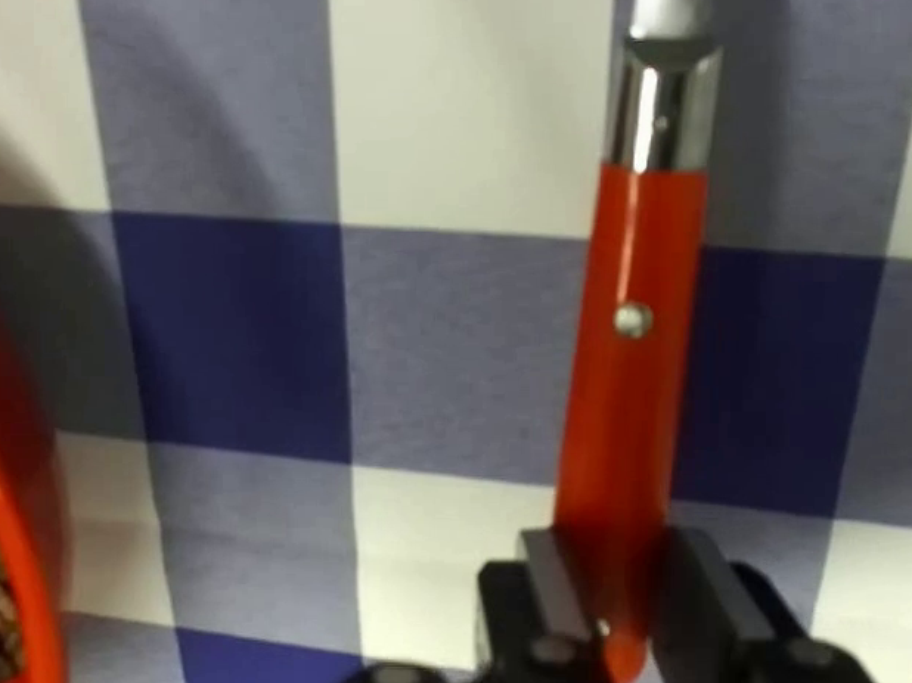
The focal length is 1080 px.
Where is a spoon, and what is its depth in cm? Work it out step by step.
Location: (641, 292)
Edges: (580, 308), (692, 322)
Span in the image = sqrt((692 - 580)^2 + (322 - 308)^2) = 113 px
Actual span ≈ 1.6 cm
Distance from the camera = focal length * actual span / span in the image = 1080 * 1.6 / 113 = 15.3 cm
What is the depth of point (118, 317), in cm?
19.5
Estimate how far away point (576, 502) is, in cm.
16.2
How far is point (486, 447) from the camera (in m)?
0.19
